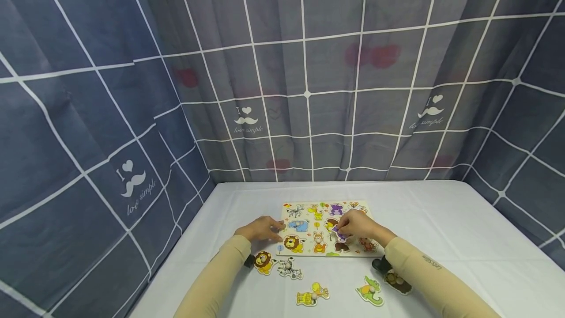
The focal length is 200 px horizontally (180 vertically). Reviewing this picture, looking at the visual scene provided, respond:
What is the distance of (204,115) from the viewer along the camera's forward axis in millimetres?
740

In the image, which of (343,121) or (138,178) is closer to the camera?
(138,178)

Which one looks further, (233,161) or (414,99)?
(233,161)

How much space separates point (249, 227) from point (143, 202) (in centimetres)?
26.1

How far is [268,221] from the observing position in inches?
23.33

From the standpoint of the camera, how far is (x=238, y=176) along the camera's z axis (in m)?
0.91

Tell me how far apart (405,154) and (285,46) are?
0.57 metres

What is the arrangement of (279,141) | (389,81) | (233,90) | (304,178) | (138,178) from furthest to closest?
1. (304,178)
2. (279,141)
3. (233,90)
4. (389,81)
5. (138,178)

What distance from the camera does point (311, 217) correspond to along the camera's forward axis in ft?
2.25

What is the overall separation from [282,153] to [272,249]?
38.4 cm

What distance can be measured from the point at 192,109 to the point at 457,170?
1.02 metres

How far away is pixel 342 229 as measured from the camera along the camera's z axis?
22.43 inches

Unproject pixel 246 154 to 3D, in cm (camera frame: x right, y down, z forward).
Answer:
(-15.6, -2.0, 82.6)

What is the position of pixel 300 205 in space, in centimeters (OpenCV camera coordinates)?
(5.6, 18.7, 74.0)

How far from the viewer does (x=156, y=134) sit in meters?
0.58

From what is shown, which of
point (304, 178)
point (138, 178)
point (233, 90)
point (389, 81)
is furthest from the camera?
point (304, 178)

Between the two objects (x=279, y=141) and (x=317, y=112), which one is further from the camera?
(x=279, y=141)

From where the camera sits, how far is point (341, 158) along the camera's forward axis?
785mm

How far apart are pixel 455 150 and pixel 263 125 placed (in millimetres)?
689

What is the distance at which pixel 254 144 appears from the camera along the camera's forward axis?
792 millimetres

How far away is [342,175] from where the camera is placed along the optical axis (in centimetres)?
83.7

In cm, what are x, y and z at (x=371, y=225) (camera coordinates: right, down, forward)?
(20.5, 17.7, 48.5)

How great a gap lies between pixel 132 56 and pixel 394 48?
68.4 cm
